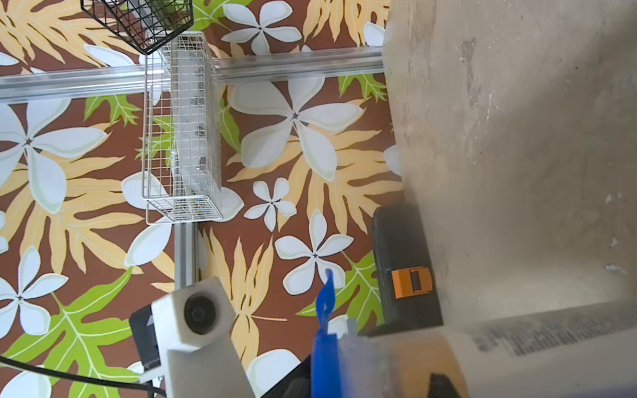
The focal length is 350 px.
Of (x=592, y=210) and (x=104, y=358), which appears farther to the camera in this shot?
(x=104, y=358)

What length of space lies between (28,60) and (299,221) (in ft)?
1.824

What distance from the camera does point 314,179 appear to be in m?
0.710

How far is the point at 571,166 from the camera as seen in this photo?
180 mm

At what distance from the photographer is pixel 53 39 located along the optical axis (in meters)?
0.666

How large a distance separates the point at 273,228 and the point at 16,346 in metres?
0.458

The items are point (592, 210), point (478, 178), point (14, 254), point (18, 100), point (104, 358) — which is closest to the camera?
point (592, 210)

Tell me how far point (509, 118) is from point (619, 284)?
0.415 ft

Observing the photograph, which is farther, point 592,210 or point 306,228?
point 306,228

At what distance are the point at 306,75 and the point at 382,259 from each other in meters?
0.427

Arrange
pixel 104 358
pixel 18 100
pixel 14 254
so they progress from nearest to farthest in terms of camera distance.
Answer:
1. pixel 104 358
2. pixel 14 254
3. pixel 18 100

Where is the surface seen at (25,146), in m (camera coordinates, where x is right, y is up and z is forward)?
(-0.550, 0.094, 0.755)

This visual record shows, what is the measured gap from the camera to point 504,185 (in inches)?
10.17

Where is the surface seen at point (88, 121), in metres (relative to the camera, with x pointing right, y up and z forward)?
(-0.444, 0.142, 0.759)

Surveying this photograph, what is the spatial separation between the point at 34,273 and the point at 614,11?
0.861 metres

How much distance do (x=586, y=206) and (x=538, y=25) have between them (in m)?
0.105

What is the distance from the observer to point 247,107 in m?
0.754

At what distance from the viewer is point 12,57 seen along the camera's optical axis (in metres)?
0.701

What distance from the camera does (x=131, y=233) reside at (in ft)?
2.305

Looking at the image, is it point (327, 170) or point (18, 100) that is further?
point (18, 100)

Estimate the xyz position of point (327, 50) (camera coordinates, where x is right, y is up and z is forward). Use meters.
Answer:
(0.024, 0.290, 0.739)

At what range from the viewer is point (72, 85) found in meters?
0.760

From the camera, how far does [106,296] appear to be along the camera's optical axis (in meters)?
0.679
